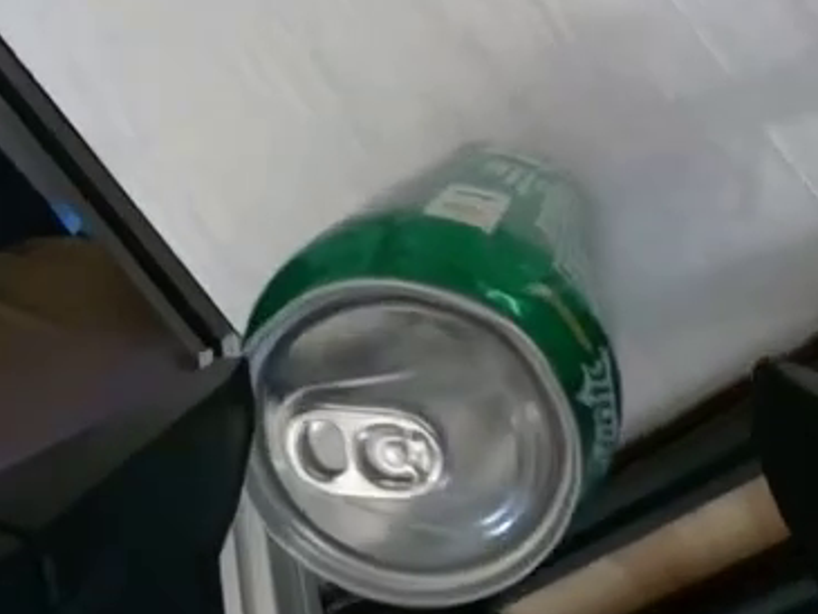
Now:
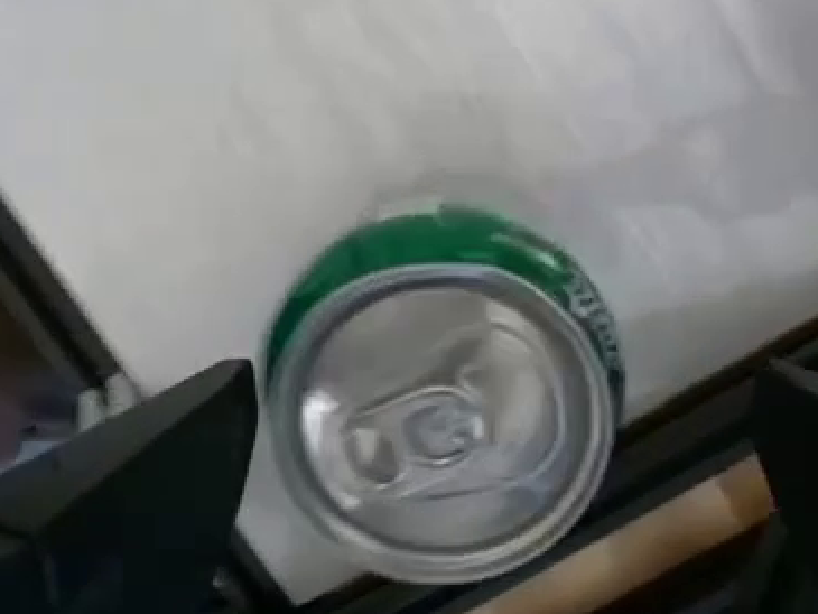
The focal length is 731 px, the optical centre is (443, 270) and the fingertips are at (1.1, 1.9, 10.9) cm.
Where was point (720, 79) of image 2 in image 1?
out of view
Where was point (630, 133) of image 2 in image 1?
[772, 40]
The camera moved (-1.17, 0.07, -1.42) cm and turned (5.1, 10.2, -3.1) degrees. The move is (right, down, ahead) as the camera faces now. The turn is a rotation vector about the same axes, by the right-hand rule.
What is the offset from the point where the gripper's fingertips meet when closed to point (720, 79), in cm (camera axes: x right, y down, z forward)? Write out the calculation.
Same point in image 1: out of view, so can't triangulate
Estimated depth ~ 21.8 cm
Right of the camera = (x - centre x) * depth / focal length = (720 - 443) * 21.8 / 731 = 8.3 cm
Down from the camera = (y - centre y) * depth / focal length = (79 - 270) * 21.8 / 731 = -5.7 cm
From the fingertips = (right, down, depth) - fingertips = (8.3, -5.7, 21.8) - (1.1, 1.9, 10.9) = (7.2, -7.6, 10.9) cm
Would closing now pinch that exact spot? no
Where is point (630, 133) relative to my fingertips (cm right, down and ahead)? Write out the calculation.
Same point in image 1: (772, 40)
Lens distortion: small
With the camera's turn undone = (772, 40) rotated by (-5.1, -10.2, 3.1) degrees = (629, 135)
Disparity in y = 135 - 133 = 2 px, too small to triangulate
Estimated depth ~ 22.2 cm
Right of the camera = (x - centre x) * depth / focal length = (630 - 443) * 22.2 / 731 = 5.7 cm
Down from the camera = (y - centre y) * depth / focal length = (133 - 270) * 22.2 / 731 = -4.2 cm
From the fingertips = (right, down, depth) - fingertips = (5.7, -4.2, 22.2) - (1.1, 1.9, 10.9) = (4.6, -6.1, 11.3) cm
Would closing now pinch that exact spot? no
